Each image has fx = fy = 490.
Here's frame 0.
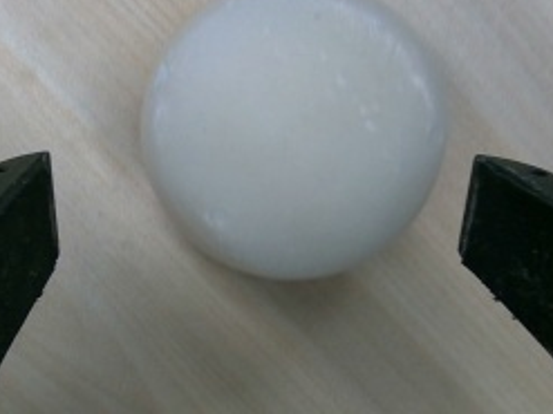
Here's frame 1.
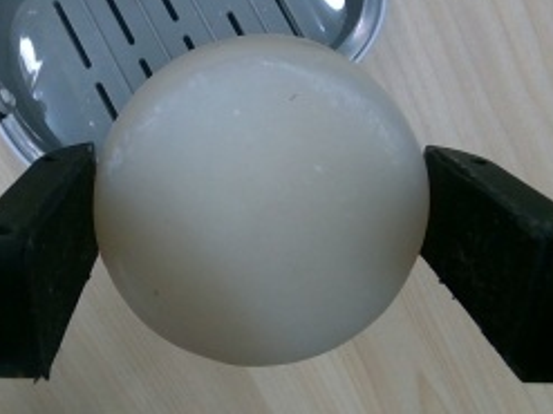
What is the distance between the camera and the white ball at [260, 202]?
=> 79 mm
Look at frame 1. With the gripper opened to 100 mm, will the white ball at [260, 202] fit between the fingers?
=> Yes
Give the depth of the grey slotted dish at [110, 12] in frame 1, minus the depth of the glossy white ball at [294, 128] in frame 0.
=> 81 mm
